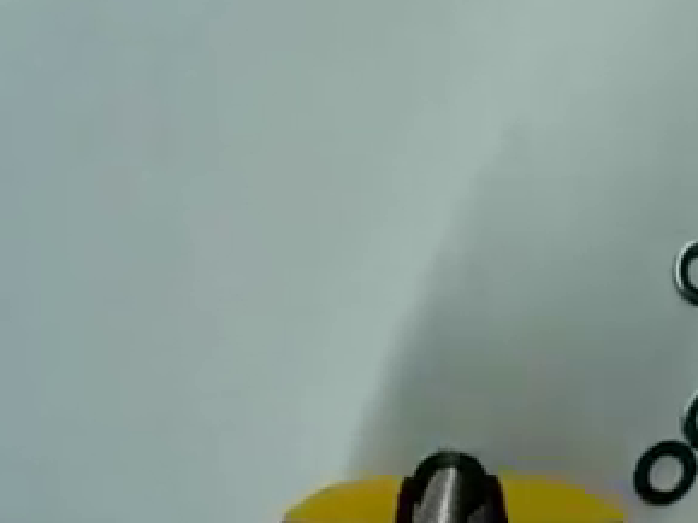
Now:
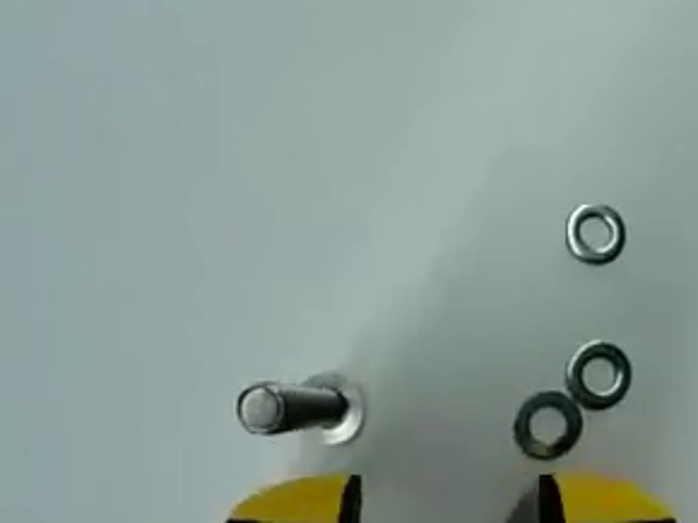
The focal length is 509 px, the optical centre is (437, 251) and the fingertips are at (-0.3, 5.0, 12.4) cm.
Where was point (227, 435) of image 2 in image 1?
[265, 448]
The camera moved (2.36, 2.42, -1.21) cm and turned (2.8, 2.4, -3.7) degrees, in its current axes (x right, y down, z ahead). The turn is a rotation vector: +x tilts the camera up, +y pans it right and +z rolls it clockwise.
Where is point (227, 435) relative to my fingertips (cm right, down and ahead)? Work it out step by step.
In image 1: (265, 448)
Lens distortion: too large to triangulate
Depth by eye ≈ 13.5 cm
Right of the camera ≈ -6.3 cm
Down from the camera ≈ 5.4 cm
From the fingertips = (right, down, depth) − fingertips = (-6.3, 5.4, 13.5) − (-0.3, 5.0, 12.4) = (-6.0, 0.4, 1.1) cm
Would the fingertips close on that exact spot? no
